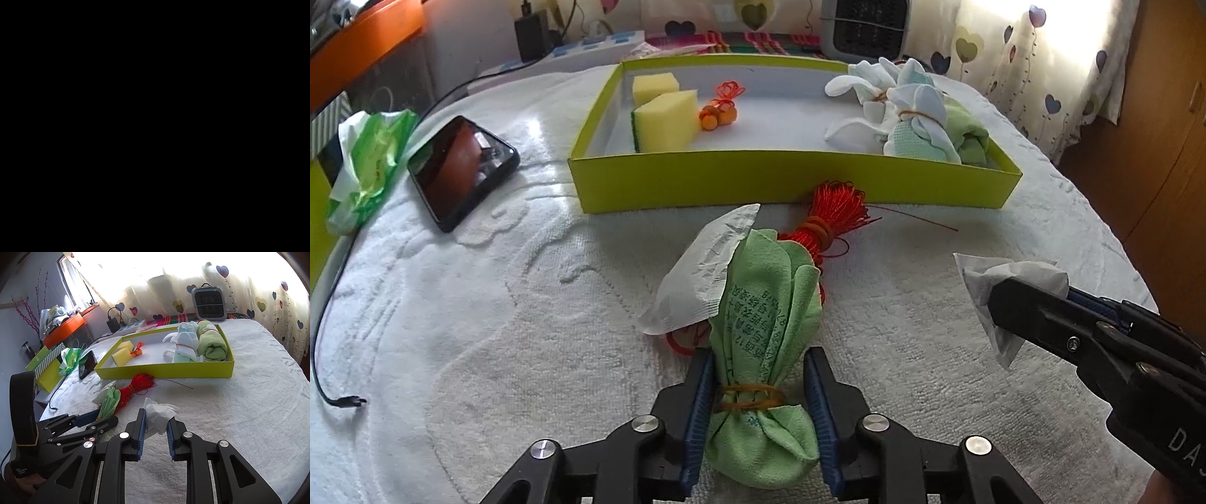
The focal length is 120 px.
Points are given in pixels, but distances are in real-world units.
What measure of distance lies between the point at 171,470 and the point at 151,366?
15.2cm

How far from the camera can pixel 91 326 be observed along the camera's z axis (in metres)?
0.608

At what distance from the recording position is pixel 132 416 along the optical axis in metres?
0.176

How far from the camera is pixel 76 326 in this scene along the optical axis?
0.487m

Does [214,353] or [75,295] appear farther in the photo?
[75,295]

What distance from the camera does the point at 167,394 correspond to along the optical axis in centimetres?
18.5

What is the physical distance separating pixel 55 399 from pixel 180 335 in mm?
425

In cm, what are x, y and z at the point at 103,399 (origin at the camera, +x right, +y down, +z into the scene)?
(-8.4, 3.0, 18.4)

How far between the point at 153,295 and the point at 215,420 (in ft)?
1.696

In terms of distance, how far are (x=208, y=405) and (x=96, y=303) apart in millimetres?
725

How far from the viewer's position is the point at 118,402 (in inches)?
7.10

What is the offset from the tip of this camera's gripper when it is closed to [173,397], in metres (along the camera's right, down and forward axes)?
(0.029, -0.014, 0.048)

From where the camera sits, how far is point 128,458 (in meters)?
0.063

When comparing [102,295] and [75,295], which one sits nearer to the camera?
[102,295]

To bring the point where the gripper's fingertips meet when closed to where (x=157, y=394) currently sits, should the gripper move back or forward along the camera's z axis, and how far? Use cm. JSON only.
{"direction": "forward", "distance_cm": 6.3}

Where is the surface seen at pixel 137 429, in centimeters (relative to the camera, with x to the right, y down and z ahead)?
(-1.2, 3.5, 8.3)

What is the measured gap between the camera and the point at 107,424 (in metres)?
0.150

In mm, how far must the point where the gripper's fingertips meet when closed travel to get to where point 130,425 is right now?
44

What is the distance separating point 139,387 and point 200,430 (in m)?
0.116

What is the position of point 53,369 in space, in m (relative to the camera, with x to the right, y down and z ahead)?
(-0.462, -0.059, 0.402)

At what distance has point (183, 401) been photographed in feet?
0.547

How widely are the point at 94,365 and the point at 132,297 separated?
15.46 inches

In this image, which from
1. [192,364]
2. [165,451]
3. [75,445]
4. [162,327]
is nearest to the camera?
[75,445]

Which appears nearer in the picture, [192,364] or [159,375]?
[192,364]

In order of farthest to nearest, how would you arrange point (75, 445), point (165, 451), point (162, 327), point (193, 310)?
point (193, 310) → point (162, 327) → point (165, 451) → point (75, 445)

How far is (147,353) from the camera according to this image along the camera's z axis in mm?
279

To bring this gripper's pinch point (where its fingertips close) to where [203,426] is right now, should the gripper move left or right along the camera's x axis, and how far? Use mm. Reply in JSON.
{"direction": "right", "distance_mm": 59}
